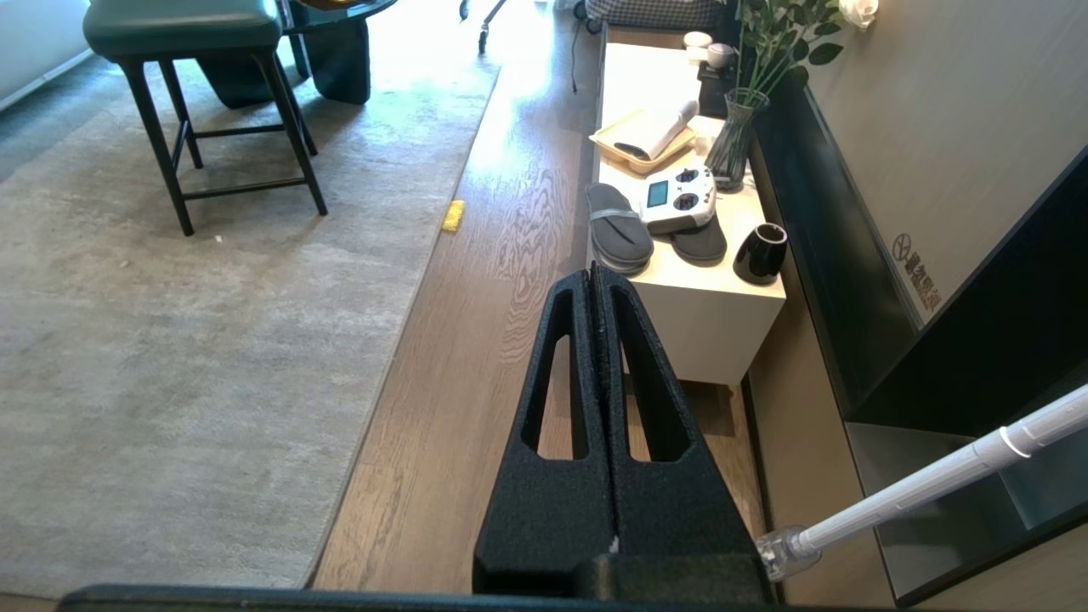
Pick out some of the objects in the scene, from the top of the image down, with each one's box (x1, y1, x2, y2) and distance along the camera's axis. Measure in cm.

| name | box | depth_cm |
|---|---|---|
| green plant | [737, 0, 843, 105] | 115.0 |
| gray rug | [0, 2, 497, 597] | 126.1 |
| glass vase | [706, 88, 769, 192] | 129.0 |
| white handheld device | [611, 100, 699, 161] | 133.8 |
| wooden tray | [589, 110, 697, 174] | 137.5 |
| white remote controller | [639, 165, 717, 234] | 115.7 |
| gray slipper | [586, 183, 654, 274] | 108.9 |
| yellow sponge | [442, 200, 465, 233] | 178.5 |
| gray slipper | [672, 214, 727, 266] | 112.1 |
| black cup | [733, 224, 787, 285] | 107.1 |

